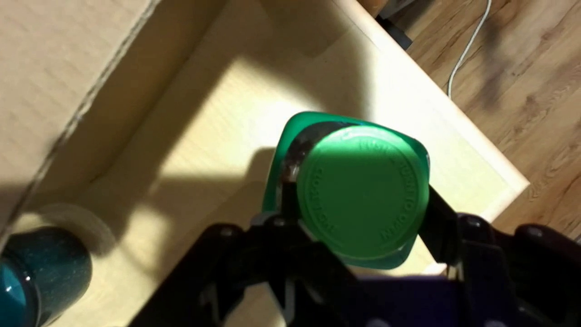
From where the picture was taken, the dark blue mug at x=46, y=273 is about 12.0 inches away.
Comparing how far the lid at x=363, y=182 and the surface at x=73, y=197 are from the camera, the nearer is the lid at x=363, y=182.
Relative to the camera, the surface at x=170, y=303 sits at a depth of 3.3 inches.
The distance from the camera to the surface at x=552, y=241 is 4.3 inches.
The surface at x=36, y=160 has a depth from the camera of 4.5 inches.
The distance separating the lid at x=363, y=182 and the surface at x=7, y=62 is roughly 5.5 inches.
